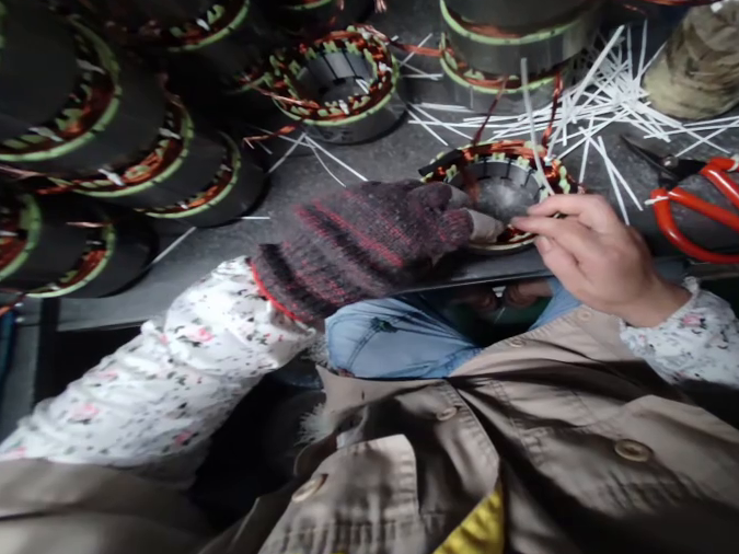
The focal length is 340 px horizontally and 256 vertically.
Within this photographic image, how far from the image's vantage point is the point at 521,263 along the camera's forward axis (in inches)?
10.97

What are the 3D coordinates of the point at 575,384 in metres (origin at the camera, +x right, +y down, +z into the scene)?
(0.208, 0.146, 0.315)

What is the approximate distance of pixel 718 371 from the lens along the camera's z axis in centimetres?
18.8

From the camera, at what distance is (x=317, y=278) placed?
192 millimetres

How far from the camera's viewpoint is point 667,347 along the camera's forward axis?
19.9cm

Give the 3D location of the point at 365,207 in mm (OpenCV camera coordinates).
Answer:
(-1, -47, 179)

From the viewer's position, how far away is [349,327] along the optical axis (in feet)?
1.63

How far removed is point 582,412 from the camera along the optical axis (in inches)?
8.41

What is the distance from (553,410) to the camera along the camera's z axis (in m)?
0.23

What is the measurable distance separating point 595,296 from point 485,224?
4.10 inches

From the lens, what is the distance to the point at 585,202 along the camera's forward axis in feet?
0.65

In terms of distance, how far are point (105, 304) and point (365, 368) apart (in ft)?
0.94

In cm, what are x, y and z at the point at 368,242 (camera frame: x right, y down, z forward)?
(0.1, -2.3, 17.7)

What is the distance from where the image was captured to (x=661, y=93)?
24.2cm

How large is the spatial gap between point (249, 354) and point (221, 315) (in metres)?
0.04

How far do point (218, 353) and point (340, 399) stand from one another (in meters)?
0.35
